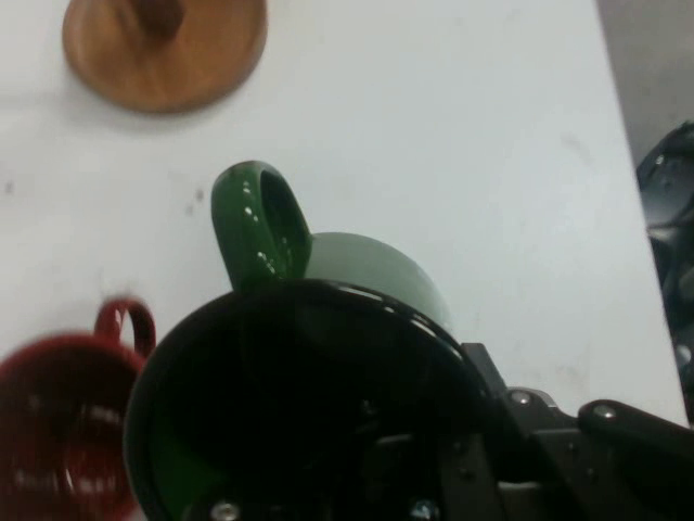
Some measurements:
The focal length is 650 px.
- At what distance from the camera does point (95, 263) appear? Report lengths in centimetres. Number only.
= 42.4
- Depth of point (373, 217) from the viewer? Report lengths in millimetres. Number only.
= 420
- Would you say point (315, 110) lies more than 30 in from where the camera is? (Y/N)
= N
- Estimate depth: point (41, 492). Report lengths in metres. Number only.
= 0.358
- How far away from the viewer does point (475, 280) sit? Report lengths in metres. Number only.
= 0.401
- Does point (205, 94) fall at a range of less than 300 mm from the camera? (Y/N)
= N
